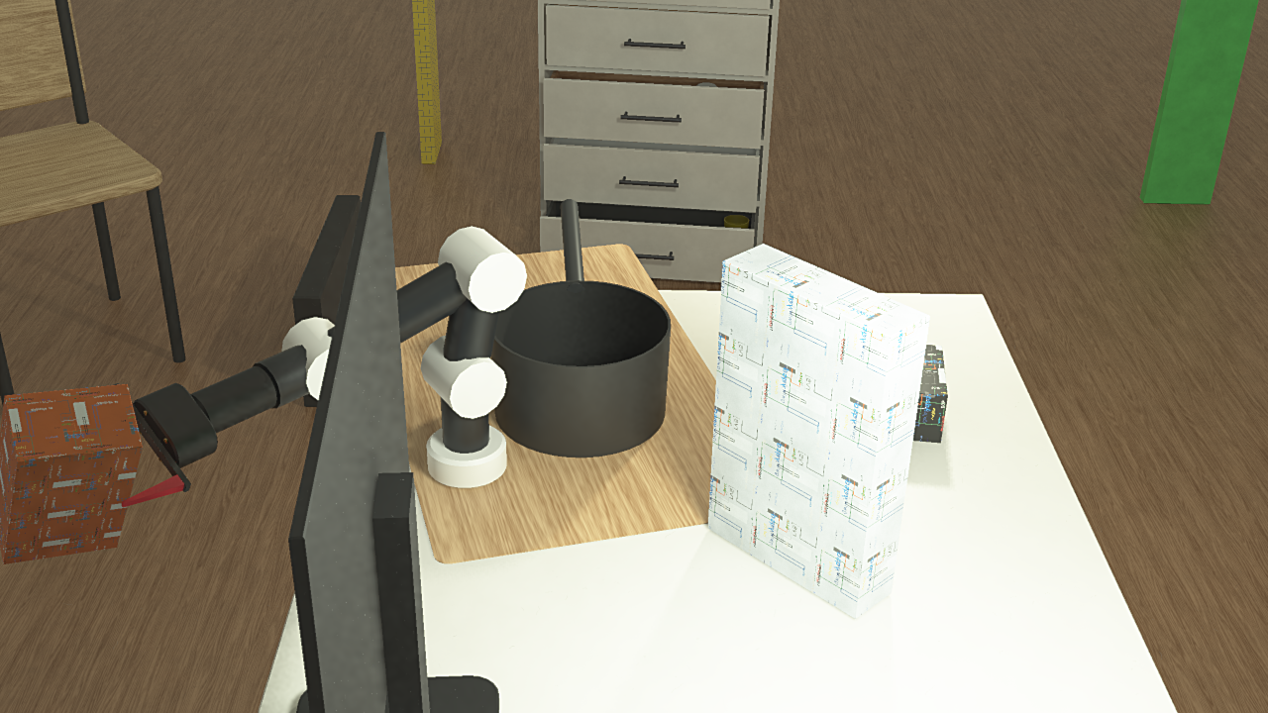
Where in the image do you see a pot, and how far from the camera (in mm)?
(581, 338), 1711 mm

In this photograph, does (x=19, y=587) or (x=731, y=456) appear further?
(x=19, y=587)

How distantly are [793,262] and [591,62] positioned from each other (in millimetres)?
2359

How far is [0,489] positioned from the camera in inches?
50.53

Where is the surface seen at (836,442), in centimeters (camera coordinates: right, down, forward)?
(17.9, 7.6, 128.2)

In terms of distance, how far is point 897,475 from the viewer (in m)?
1.29

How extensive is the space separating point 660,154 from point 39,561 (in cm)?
172.7

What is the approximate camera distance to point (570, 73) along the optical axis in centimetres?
374.1

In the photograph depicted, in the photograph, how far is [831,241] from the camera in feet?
12.93

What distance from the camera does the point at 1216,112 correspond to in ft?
13.32

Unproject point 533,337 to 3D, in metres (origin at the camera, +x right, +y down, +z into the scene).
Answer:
(-0.117, -0.023, 1.689)

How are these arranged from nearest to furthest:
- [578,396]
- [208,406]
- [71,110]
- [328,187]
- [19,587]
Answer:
1. [208,406]
2. [578,396]
3. [19,587]
4. [328,187]
5. [71,110]

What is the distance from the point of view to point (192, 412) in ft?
4.42

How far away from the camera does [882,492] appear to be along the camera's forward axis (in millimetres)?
1286

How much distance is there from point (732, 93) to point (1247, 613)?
1.67 meters

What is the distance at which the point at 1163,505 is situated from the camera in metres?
2.90

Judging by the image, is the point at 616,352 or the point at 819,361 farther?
the point at 616,352

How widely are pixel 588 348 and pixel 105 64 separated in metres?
3.94
